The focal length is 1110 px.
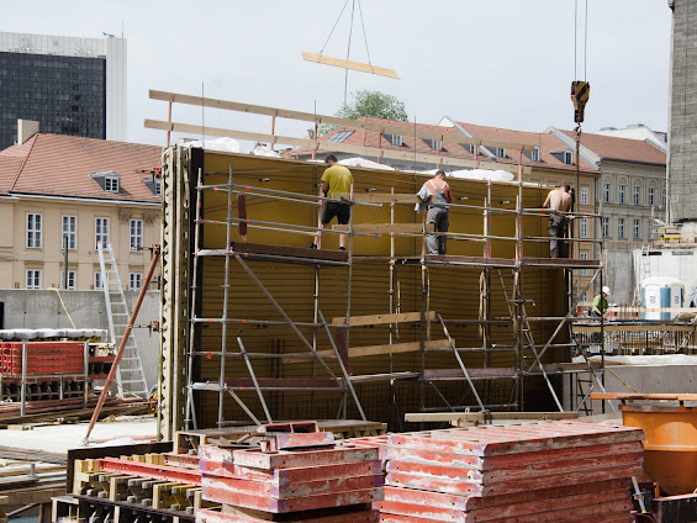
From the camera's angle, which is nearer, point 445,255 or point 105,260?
point 445,255

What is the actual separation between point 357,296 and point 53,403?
8.28 metres

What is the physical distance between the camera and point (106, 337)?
1125 inches

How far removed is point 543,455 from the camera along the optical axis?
11584 mm

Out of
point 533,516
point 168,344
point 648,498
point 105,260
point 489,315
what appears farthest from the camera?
point 105,260

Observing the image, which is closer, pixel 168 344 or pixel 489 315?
pixel 168 344

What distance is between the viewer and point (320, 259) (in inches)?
668

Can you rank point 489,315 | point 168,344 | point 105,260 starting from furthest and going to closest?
1. point 105,260
2. point 489,315
3. point 168,344

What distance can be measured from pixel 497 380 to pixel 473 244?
256cm

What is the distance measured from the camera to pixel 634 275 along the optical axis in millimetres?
66659

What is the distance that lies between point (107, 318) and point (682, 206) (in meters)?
43.7

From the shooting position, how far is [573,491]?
39.0ft

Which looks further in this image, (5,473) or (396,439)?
(5,473)

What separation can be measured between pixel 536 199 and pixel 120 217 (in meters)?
43.3

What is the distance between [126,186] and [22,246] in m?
7.01

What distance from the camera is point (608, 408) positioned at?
22.7m

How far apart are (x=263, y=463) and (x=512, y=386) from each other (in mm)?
10909

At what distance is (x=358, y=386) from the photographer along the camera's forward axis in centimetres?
1853

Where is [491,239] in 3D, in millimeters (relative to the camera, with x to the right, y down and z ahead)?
(2585, -390, 19984)

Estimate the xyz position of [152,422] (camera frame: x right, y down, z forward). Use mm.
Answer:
(-3891, 3194, 22036)

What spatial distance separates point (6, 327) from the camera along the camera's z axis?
28.4 metres

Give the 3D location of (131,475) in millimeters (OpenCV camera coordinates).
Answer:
(-2588, 2552, 13245)

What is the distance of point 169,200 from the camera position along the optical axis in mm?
17146
